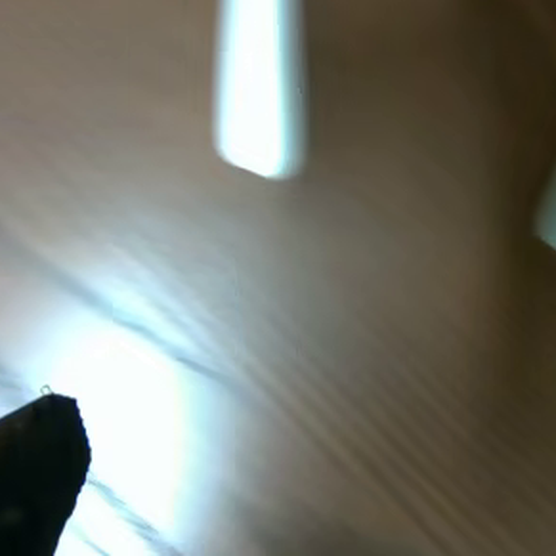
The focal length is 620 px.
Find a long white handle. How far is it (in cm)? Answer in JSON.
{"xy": [256, 127], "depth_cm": 22.7}
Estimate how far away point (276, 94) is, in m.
0.226
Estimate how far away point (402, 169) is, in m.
0.238
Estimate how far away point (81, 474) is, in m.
0.096
